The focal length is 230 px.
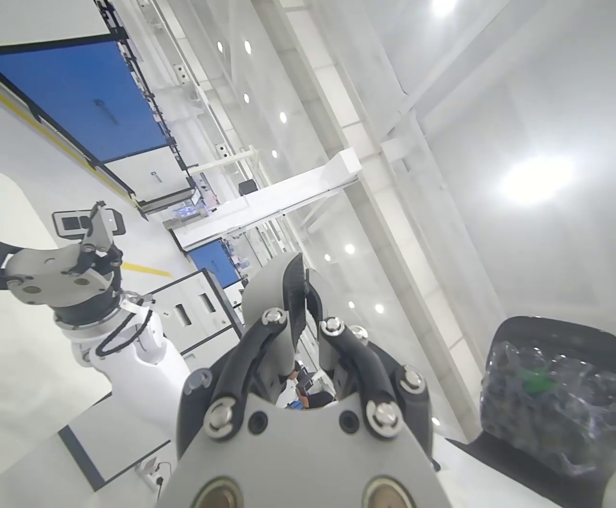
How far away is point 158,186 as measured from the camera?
3.313 meters

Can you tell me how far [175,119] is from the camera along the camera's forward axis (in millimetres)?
4306

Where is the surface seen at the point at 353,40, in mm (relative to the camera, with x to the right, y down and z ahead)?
(614, -2851, 2678)

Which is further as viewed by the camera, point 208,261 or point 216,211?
point 208,261

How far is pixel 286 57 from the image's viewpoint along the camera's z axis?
10.717ft

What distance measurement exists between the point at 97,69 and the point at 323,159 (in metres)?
2.708

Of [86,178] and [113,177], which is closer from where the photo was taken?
[86,178]

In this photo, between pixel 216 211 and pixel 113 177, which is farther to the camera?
pixel 216 211

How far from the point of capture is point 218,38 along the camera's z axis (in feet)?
13.455

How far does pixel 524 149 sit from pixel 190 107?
5.505 metres

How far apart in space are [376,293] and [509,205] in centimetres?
228.7

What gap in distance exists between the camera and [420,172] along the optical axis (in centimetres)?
281.2

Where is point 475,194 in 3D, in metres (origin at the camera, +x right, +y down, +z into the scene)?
(1.926, -0.832, 2.428)

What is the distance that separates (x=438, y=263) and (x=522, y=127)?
171.0 cm

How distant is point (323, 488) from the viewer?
5.1 cm

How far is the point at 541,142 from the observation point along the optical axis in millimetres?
1830

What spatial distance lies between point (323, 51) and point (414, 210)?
8.256ft

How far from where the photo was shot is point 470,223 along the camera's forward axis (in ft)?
8.520

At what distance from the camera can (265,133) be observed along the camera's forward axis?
433.1 cm

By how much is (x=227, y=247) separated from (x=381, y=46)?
14.073ft

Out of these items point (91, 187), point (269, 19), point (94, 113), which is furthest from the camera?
point (269, 19)

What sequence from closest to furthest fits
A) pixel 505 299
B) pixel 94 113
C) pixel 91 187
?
pixel 94 113 → pixel 91 187 → pixel 505 299

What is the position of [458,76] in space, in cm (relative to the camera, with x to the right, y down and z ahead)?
(151.9, -189.2, 209.6)
